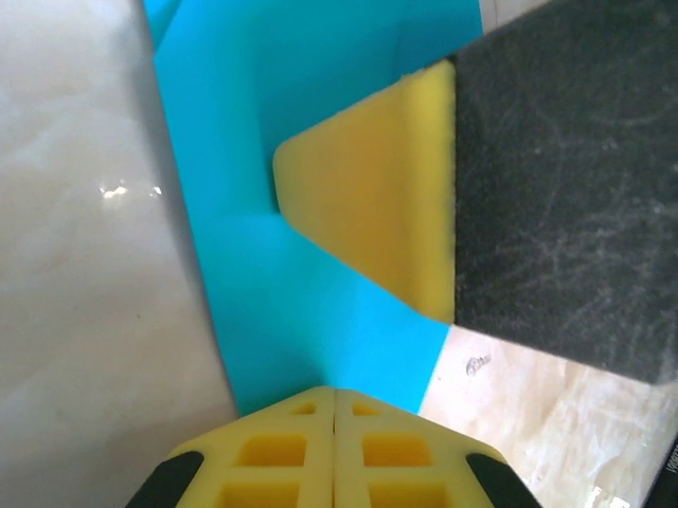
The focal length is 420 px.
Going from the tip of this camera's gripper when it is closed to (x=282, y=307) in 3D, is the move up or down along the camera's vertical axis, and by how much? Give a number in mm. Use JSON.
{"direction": "up", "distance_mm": 24}

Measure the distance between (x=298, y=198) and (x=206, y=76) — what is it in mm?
26

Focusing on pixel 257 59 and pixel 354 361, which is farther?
pixel 354 361

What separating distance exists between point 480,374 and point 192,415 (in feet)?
0.318

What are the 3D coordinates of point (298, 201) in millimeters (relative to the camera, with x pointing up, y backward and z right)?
(10, -76, -6)

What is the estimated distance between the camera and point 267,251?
83 millimetres

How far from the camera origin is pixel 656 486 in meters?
0.299

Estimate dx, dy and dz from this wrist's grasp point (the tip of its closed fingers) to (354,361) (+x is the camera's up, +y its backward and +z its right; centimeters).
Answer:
(0.9, -0.7, 0.5)

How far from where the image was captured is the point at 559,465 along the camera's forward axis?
18.8cm

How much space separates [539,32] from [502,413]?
14.2 centimetres

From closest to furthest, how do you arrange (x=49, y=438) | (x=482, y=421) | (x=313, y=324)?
(x=49, y=438)
(x=313, y=324)
(x=482, y=421)

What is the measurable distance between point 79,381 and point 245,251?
3.5 centimetres

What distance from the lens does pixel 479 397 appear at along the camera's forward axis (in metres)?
0.139

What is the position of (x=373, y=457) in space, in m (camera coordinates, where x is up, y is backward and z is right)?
(-0.035, -0.072, 0.007)

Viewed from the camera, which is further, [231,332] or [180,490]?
[231,332]

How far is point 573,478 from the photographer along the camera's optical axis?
20.0cm

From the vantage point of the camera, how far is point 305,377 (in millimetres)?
92

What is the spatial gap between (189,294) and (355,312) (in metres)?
0.040

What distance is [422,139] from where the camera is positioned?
48 mm

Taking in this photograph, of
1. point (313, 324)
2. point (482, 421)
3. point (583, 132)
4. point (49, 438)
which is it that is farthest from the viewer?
point (482, 421)

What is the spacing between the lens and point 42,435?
0.064m

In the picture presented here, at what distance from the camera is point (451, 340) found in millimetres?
126

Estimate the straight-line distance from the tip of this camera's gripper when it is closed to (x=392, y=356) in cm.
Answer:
2.3

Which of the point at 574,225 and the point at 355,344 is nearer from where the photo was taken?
the point at 574,225

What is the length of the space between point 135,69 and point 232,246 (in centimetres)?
3.3

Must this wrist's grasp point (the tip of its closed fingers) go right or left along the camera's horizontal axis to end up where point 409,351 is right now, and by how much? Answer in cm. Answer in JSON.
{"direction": "right", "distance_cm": 2.0}

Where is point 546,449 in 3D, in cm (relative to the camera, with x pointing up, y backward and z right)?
(-8.2, -17.7, 9.2)
